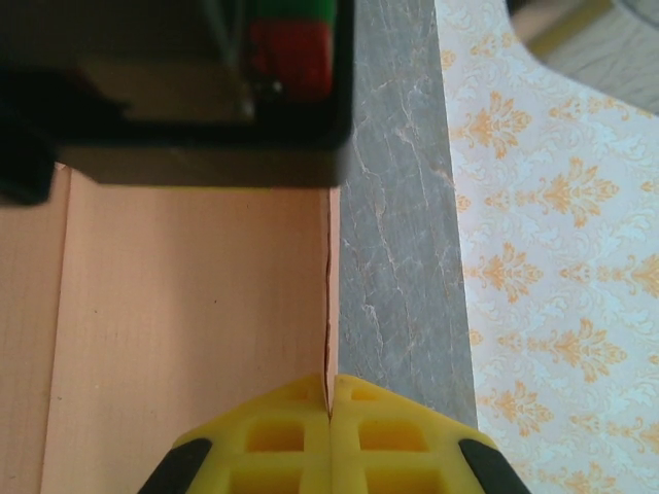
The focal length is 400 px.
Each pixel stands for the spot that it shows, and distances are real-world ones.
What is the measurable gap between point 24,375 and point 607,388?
0.425m

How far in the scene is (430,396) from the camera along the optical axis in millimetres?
343

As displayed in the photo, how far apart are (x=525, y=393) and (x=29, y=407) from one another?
1.358 ft

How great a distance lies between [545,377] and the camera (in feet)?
1.281

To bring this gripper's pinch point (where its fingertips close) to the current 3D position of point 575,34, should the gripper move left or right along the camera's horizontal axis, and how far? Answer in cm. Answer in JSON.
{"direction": "right", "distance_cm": 2.5}

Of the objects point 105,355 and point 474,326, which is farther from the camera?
point 474,326

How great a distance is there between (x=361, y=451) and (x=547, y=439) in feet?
1.419

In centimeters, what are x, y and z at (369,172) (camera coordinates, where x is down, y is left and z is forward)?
(-5.0, -2.5, 28.3)

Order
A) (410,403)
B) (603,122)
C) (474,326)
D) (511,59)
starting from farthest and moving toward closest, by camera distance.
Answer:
(474,326) → (511,59) → (603,122) → (410,403)

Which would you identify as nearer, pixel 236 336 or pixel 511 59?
pixel 236 336

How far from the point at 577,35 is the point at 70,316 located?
16.4cm

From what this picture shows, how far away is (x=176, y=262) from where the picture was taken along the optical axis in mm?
146

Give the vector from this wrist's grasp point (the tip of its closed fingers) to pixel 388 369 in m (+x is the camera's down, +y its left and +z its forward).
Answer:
(0.058, -0.040, 0.201)

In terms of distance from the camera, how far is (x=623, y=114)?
0.314 meters

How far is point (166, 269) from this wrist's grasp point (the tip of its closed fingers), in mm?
85

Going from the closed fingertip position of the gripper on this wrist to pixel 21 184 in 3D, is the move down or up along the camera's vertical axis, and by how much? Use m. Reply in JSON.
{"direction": "up", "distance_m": 0.040}

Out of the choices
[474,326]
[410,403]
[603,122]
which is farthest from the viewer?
[474,326]

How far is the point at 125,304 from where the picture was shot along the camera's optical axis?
14.7 centimetres

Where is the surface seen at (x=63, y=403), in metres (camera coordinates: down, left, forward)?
(0.057, 0.096, 0.142)

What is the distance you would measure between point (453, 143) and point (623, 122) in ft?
0.459

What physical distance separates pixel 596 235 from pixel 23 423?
0.395 metres

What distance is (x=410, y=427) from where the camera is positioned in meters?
0.070

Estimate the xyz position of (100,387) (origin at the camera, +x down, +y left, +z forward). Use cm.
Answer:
(5.3, 8.6, 14.7)

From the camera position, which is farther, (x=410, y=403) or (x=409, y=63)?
(x=409, y=63)

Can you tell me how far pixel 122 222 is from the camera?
5.82 inches

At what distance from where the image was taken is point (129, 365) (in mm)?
147

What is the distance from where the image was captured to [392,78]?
308 mm
